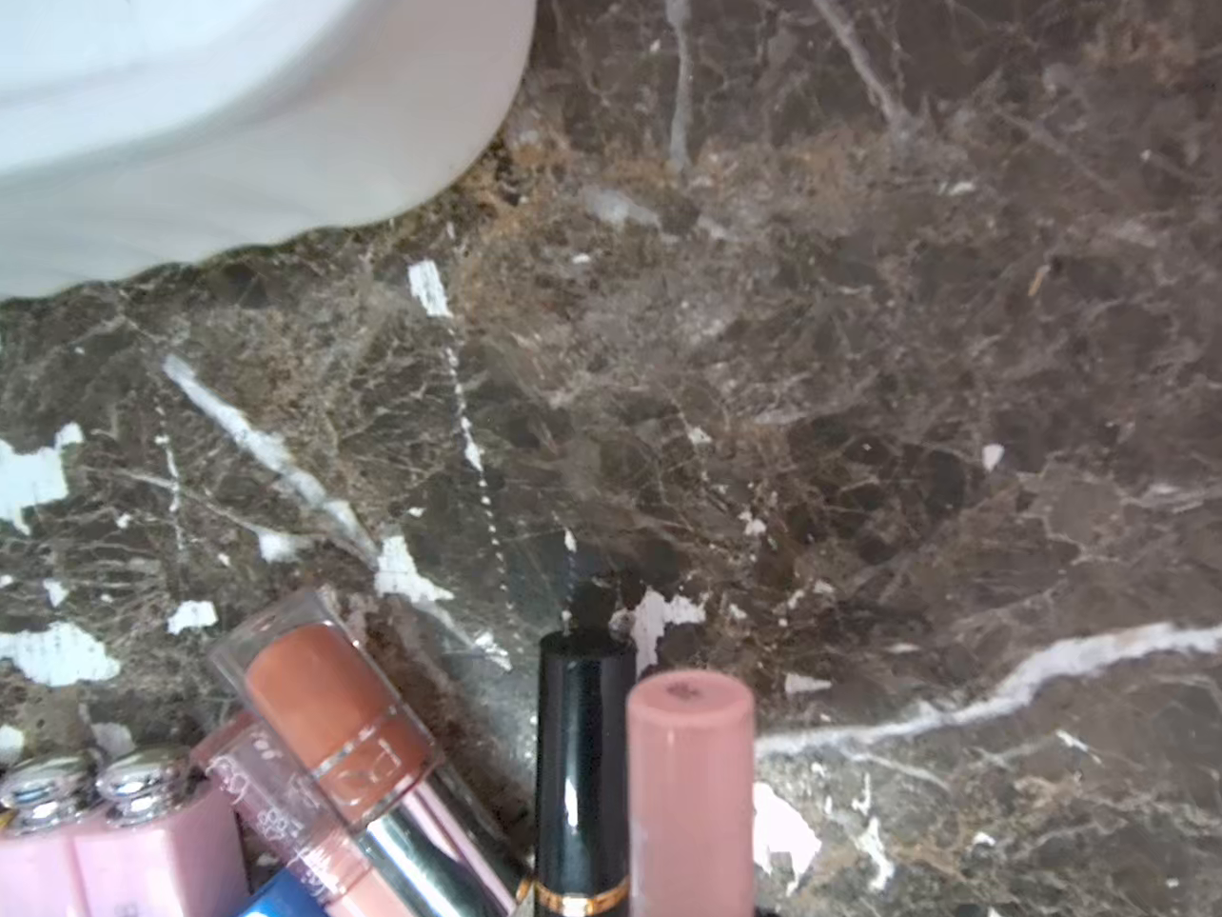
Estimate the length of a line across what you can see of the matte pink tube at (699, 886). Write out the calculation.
Physical size ≈ 1.5 cm
Edge pixels: (632, 886), (753, 886)
Apparent size = 753 - 632 = 121 px
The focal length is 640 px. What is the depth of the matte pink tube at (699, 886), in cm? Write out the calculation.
Depth = focal length · physical size / apparent size = 640 · 1.5 / 121 = 7.9 cm
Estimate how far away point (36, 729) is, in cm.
14.6
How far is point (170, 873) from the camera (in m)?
0.130
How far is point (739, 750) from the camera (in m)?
0.079
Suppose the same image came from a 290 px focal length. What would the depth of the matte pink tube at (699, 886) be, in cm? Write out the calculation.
Depth = focal length · physical size / apparent size = 290 · 1.5 / 121 = 3.6 cm
